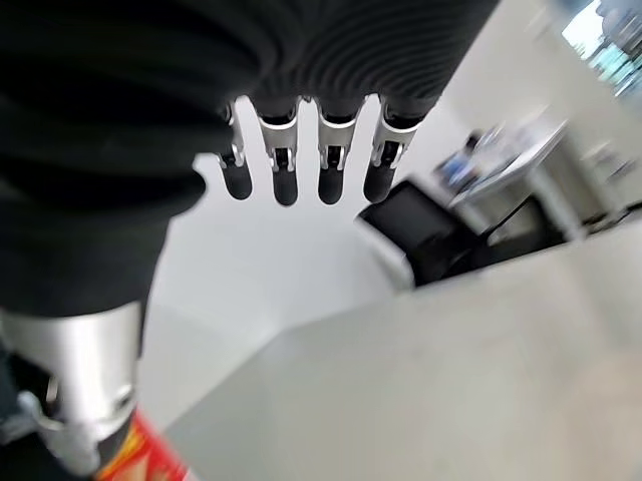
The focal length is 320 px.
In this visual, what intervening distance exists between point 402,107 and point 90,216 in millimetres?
94

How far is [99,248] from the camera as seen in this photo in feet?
0.20

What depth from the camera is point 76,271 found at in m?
0.06

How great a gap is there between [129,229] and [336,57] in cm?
5.6

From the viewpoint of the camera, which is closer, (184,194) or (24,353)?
(184,194)

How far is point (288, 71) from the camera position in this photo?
0.231 ft

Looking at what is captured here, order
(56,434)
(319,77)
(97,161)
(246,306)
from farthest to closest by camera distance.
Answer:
(246,306), (56,434), (319,77), (97,161)

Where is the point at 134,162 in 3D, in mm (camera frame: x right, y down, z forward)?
(-30, -16, 55)

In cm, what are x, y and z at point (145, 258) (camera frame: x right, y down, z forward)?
(-3.5, 0.0, 7.0)

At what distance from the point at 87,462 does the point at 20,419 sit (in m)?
0.10

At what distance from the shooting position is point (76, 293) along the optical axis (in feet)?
0.22

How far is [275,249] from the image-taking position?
0.90 m

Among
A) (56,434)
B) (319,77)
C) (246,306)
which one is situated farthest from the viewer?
(246,306)

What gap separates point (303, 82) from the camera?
0.07m

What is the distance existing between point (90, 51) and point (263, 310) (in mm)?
805

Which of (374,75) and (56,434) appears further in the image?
(56,434)

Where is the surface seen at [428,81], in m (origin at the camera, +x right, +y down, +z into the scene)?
(0.030, -0.043, 0.079)

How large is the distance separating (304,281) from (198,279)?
304mm

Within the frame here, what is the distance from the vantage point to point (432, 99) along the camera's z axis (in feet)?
0.30

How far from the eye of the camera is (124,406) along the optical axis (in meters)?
0.11

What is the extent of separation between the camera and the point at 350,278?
3.340 feet

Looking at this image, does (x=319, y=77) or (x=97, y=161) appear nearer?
(x=97, y=161)

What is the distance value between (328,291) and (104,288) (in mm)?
903
